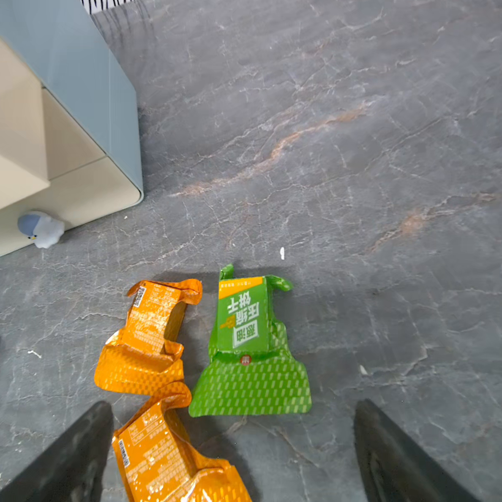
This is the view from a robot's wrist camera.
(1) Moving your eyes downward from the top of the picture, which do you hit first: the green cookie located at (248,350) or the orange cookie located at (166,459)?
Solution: the green cookie
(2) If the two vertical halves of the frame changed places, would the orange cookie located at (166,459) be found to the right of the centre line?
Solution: yes
